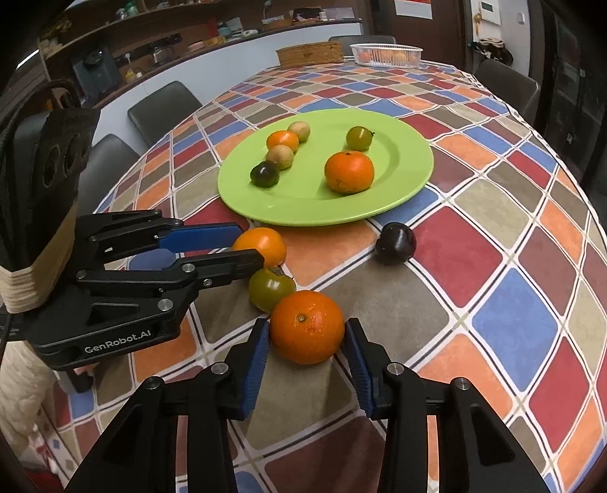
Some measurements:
In camera coordinates, the dark plum near [395, 243] has a depth of 0.138 m.
The distance from the spot at pixel [448, 283] to the dark plum near [395, 243] is 0.047 m.
Looking through the camera, the spot at pixel [448, 283] is about 0.135 m away.
In the real scene, the spot at pixel [223, 71] and the green tomato near [269, 288] are separated by 1.707 m, point to point.
The camera sees the green plate near [398, 182] at a depth of 0.172 m.
Relative to the camera, the spot at pixel [223, 71] sits at a depth of 1.112 m.
The depth of the smooth orange fruit near [261, 244] is 0.147 m.
